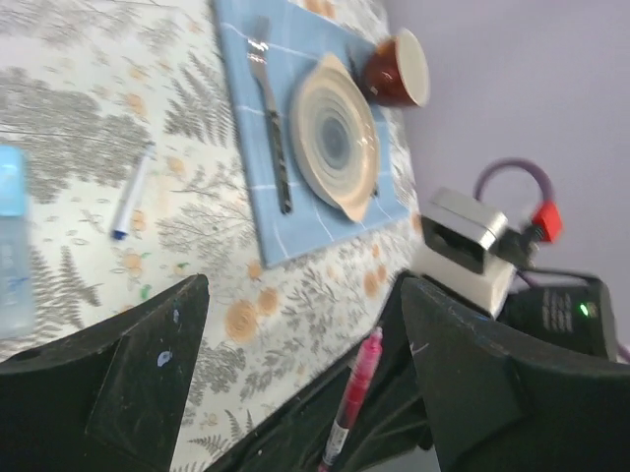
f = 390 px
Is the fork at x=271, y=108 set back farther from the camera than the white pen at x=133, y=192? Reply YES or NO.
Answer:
YES
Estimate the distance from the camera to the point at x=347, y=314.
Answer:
0.53 m
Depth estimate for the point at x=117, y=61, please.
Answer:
0.31 m
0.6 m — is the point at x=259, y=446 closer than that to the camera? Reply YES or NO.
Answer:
YES
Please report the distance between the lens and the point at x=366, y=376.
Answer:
0.19 m
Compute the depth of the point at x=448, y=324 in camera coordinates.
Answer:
0.10 m
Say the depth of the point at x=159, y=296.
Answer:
0.12 m
